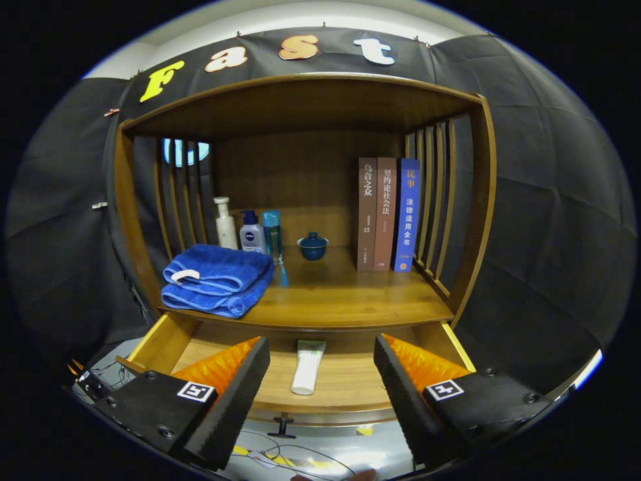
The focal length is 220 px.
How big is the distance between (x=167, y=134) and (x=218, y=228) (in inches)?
10.93

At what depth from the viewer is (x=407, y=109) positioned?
11.05 inches

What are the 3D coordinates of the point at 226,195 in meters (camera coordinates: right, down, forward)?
(-0.267, -0.148, 0.567)

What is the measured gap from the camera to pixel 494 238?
644mm

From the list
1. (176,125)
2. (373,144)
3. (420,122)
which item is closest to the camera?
(176,125)

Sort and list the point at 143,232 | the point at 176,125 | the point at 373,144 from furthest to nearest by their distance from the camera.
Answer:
the point at 143,232
the point at 373,144
the point at 176,125

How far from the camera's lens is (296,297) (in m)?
0.365

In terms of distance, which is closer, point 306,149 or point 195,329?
point 195,329

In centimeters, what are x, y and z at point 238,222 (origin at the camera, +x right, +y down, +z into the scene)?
(-22.9, -6.0, 58.1)

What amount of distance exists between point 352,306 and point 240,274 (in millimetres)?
190

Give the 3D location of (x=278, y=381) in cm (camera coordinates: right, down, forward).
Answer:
(-7.1, 26.6, 28.4)

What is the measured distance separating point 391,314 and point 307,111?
0.417 m

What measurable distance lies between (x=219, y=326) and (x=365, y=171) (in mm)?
474

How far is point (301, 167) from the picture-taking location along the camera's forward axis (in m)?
0.538

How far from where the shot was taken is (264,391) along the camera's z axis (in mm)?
263

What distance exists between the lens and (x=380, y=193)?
0.397 metres

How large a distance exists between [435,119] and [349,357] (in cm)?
52.8

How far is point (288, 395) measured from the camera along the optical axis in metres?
0.256

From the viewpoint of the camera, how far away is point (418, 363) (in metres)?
0.090

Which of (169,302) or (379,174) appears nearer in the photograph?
(169,302)

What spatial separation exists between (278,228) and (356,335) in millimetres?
303

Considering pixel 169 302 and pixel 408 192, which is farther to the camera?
pixel 408 192

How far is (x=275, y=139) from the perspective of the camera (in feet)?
1.677
